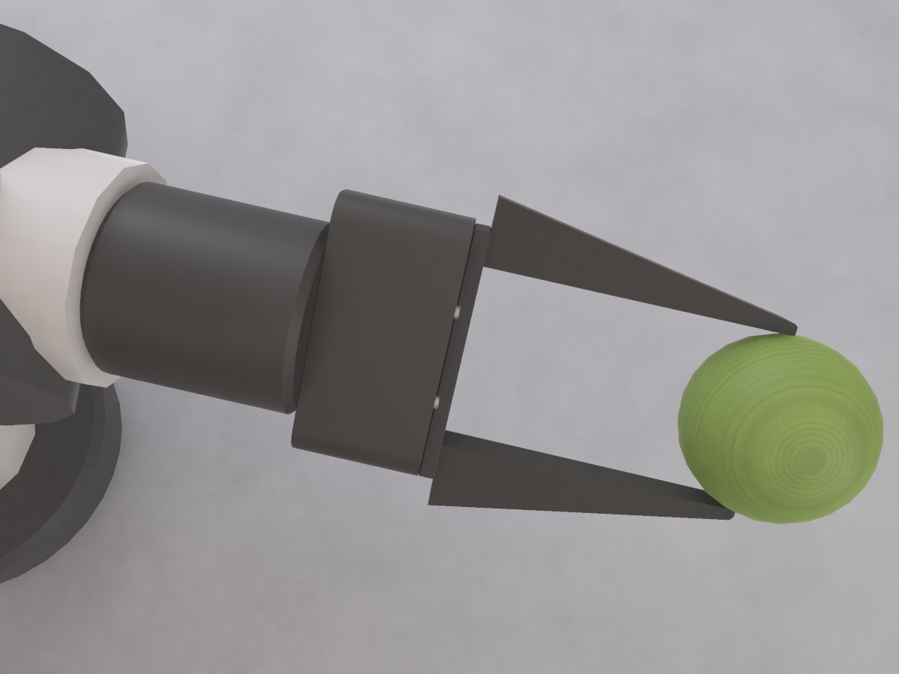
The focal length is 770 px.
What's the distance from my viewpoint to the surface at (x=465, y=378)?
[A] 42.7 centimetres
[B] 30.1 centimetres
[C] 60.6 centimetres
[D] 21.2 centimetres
[A]

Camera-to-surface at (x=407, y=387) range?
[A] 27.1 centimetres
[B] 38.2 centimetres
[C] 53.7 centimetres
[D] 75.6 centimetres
[A]

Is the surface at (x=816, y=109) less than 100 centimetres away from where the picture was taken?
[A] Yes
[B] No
[A]

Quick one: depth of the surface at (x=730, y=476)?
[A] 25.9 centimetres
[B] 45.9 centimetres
[A]

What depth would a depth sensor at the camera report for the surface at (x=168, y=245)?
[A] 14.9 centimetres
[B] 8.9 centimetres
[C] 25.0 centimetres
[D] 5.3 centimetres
[C]

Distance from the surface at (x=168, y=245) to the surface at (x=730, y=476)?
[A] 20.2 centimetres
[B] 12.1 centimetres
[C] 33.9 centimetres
[A]

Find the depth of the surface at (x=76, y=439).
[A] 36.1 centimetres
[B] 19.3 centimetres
[A]

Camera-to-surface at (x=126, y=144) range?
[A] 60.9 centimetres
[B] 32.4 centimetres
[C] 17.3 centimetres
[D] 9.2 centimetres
[B]

